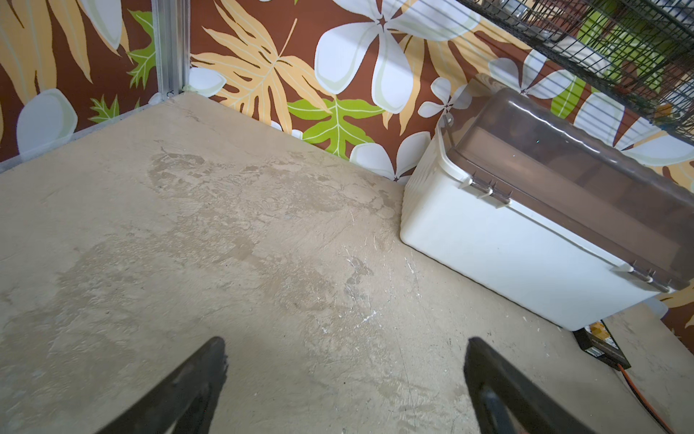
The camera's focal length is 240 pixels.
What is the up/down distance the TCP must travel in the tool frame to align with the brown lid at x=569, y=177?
Target offset 0.2 centimeters up.
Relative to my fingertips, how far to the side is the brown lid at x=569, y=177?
25.0 centimeters to the right, roughly.
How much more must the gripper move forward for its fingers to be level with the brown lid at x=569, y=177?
Approximately 19.2 centimeters.
